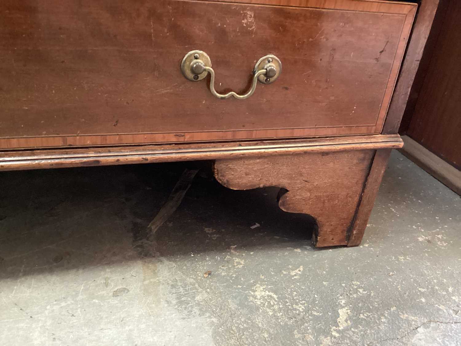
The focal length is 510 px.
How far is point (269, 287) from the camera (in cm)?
75.4
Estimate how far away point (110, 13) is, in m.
0.571
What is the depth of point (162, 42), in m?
0.598
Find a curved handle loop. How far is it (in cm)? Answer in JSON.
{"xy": [203, 68], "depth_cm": 61.4}
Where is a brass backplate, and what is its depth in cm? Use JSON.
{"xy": [190, 61], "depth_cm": 61.4}
